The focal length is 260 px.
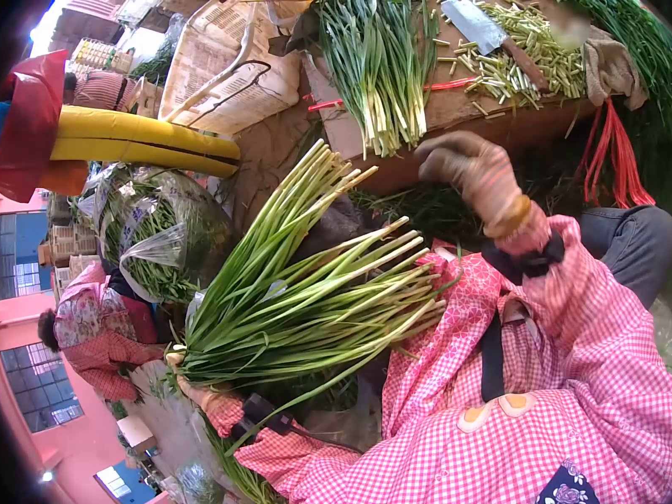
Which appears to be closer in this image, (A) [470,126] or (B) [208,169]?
(A) [470,126]

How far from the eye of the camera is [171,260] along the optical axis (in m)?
0.54

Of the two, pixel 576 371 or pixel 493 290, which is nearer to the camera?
pixel 576 371

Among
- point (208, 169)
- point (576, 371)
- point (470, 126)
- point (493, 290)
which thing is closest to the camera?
point (576, 371)

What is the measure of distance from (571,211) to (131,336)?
1.57 metres

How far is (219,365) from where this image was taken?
0.30m

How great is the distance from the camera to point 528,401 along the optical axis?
0.505 ft

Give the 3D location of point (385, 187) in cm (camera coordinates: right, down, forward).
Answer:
(13.3, -17.8, 68.4)

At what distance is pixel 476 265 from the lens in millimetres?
343

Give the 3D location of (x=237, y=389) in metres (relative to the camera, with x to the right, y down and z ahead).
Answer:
(-0.147, 0.196, 0.317)

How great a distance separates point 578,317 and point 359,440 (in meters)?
0.41

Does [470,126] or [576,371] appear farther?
[470,126]

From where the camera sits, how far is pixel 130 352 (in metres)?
0.77

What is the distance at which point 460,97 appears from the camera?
347 millimetres

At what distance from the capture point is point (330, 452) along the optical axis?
294mm

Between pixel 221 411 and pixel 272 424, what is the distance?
0.07m

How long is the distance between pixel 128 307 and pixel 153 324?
13.7 centimetres

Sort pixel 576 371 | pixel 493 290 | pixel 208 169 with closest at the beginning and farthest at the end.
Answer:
pixel 576 371
pixel 493 290
pixel 208 169

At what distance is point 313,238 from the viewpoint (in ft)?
1.06

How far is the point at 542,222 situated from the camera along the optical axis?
0.18m

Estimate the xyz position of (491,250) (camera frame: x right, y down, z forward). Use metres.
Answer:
(0.183, -0.001, 0.265)

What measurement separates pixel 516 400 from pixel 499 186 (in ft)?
0.67

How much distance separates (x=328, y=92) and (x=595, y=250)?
2.084 ft
